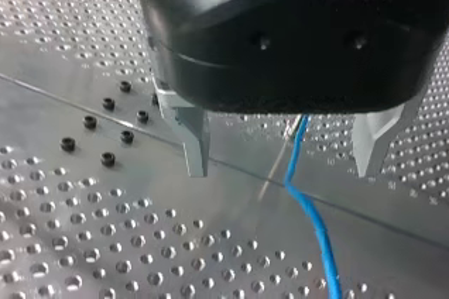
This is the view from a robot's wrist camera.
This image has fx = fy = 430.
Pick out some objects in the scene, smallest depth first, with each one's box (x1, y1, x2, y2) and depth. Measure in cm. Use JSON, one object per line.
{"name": "black screw", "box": [61, 137, 75, 152], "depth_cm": 30.8}
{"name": "black screw", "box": [102, 152, 116, 168], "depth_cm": 31.3}
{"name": "black screw", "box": [120, 130, 134, 144], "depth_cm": 33.1}
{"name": "black screw", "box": [83, 116, 97, 130], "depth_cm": 33.2}
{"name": "black screw", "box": [103, 97, 116, 111], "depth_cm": 35.4}
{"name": "metal rod", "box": [284, 114, 302, 141], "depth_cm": 40.9}

